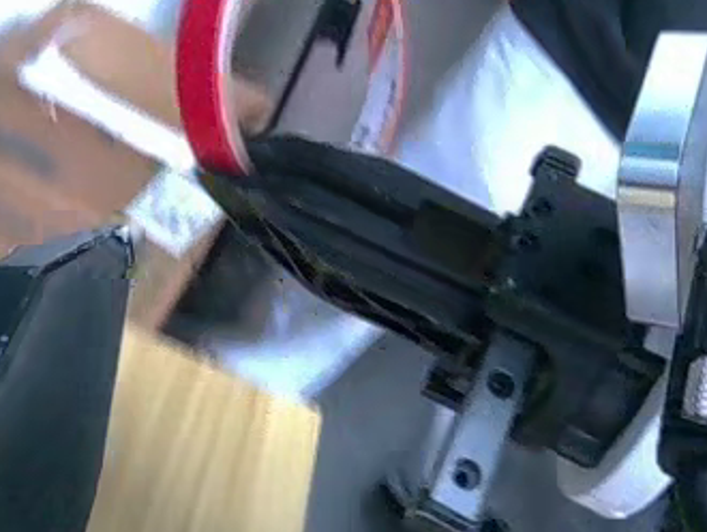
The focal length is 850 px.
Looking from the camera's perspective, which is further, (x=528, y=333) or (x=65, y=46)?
(x=65, y=46)

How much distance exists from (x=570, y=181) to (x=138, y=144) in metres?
0.772

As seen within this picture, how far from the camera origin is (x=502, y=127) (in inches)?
30.91

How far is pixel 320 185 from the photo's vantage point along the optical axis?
18.4 cm

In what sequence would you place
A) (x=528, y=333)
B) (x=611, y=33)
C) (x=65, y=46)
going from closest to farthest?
(x=528, y=333) → (x=611, y=33) → (x=65, y=46)

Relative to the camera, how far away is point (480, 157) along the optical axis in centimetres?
79.8

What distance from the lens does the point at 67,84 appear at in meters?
0.895

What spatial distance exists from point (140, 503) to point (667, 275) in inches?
11.49

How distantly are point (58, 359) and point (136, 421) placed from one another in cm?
33.7

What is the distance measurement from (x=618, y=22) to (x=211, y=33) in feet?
2.101

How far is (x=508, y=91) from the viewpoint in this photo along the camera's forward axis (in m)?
0.778

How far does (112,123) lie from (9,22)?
14.7 centimetres

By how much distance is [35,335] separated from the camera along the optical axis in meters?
0.075

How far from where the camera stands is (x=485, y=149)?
0.794 metres

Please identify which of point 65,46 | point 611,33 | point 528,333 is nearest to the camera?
point 528,333

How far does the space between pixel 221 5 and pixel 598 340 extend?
0.101m

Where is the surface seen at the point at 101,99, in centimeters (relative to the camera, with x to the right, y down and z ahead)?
(-27.5, -18.1, 90.5)

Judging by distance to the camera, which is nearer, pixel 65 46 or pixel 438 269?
pixel 438 269

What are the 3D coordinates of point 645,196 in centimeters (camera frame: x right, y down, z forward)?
(4.6, -1.1, 13.3)

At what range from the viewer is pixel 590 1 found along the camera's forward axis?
2.384 feet

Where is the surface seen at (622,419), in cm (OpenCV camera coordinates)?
(5.4, 3.1, 17.3)

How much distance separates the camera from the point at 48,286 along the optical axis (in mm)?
79

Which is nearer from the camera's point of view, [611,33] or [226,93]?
[226,93]
